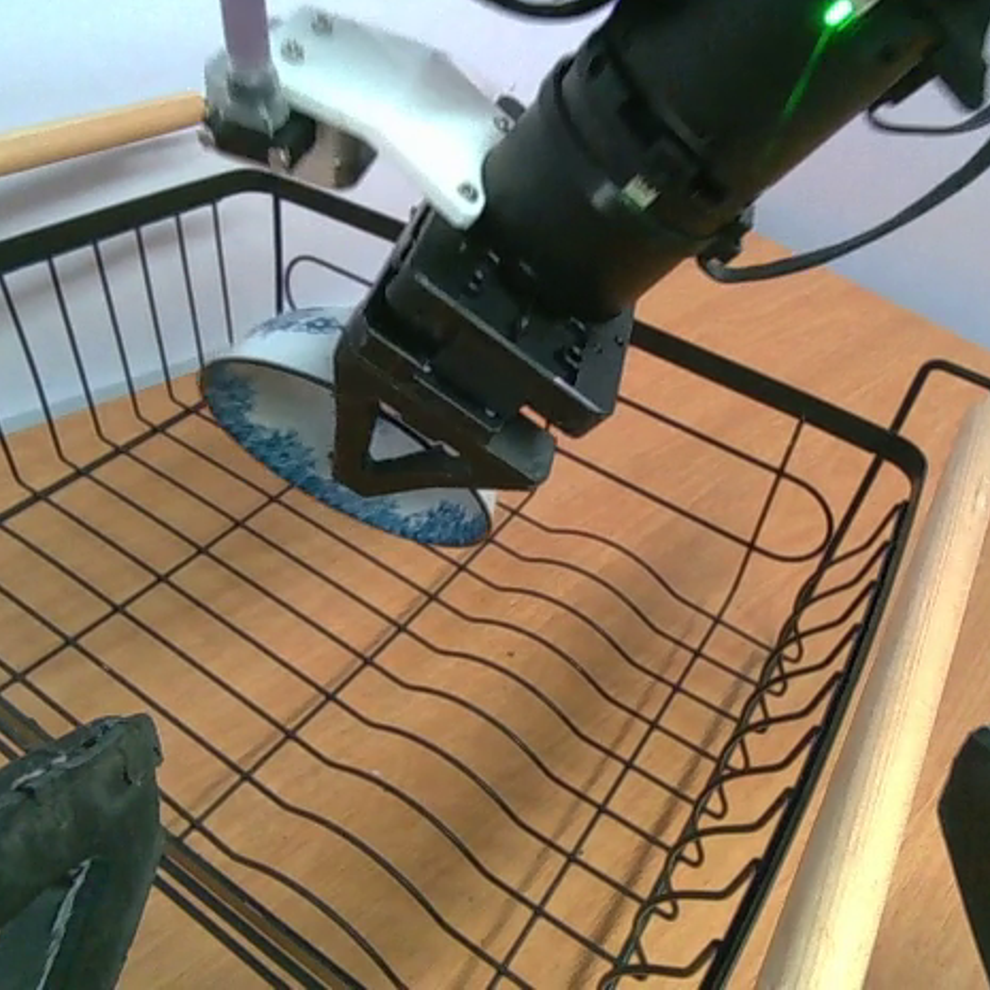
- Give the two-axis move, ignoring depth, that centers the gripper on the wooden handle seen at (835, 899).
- I'd say 2.3 inches to the right and 3.3 inches down.
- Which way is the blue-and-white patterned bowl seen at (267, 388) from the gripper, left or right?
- Left for the blue-and-white patterned bowl.
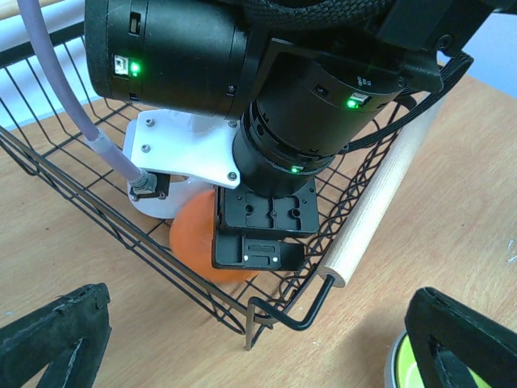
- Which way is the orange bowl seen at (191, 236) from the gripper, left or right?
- Left for the orange bowl.
